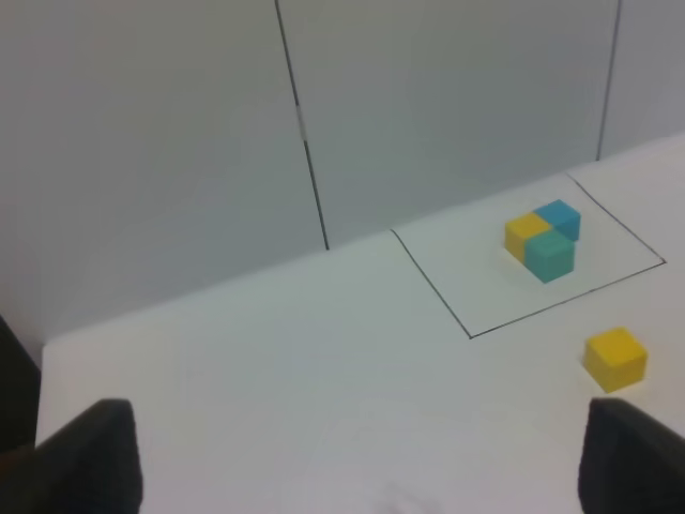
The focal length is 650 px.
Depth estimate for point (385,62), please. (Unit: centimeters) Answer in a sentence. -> The camera is separated from point (385,62) by 72 centimeters.
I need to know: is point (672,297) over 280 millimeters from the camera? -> yep
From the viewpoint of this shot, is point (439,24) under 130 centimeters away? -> yep
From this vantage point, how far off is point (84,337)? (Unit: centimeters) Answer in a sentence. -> Point (84,337) has a depth from the camera of 80 centimeters.
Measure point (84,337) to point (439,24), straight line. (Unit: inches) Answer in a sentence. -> The distance of point (84,337) from point (439,24) is about 22 inches.
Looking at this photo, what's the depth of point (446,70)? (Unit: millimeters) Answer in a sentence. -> Measured from the camera, point (446,70) is 748 millimeters away.
